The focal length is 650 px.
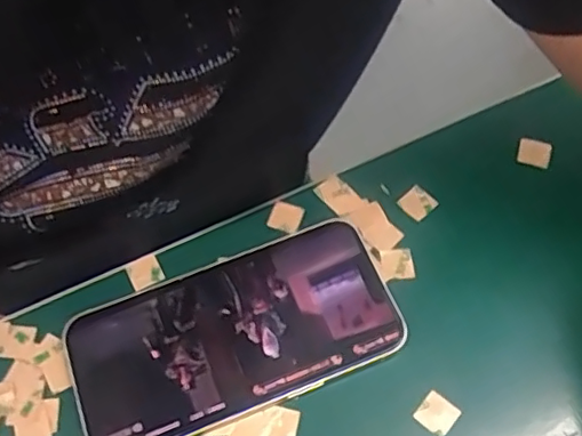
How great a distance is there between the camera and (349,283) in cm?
30.3

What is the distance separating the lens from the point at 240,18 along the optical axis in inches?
9.75

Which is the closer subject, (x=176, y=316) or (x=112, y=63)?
(x=112, y=63)

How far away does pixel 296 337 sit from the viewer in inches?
11.50

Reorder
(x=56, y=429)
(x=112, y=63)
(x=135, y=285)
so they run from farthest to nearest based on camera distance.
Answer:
(x=135, y=285), (x=56, y=429), (x=112, y=63)

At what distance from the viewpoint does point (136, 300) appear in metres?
0.303

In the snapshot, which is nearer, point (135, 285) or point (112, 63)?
point (112, 63)

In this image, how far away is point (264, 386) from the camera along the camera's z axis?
0.924ft

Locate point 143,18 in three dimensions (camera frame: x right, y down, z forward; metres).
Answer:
(-0.054, -0.073, 0.240)

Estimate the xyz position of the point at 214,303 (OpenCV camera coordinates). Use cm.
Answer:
(-3.5, 3.9, 30.1)

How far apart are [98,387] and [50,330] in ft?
0.138

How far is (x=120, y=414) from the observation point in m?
0.278

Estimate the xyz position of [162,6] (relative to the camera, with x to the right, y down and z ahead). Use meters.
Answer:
(-0.046, -0.076, 0.235)

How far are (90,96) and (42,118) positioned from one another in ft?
0.080

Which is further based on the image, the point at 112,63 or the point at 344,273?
the point at 344,273

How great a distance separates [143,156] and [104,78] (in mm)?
45

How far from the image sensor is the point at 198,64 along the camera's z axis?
10.24 inches

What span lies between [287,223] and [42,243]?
13.1cm

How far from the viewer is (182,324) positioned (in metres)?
0.296

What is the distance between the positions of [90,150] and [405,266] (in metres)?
0.157

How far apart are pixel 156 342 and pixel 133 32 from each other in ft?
0.442

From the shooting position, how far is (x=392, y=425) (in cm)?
28.3

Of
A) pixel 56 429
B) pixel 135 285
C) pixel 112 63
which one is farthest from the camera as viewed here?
pixel 135 285
